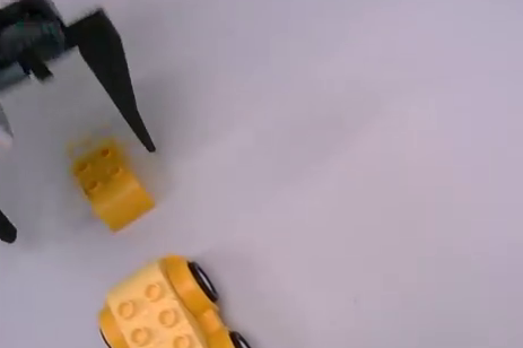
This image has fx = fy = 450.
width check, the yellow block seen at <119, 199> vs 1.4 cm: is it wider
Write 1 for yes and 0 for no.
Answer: 1
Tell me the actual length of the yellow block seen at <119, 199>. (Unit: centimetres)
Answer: Looks like 5.2 cm.
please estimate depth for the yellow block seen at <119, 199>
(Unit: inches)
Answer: It's 10.7 in away.
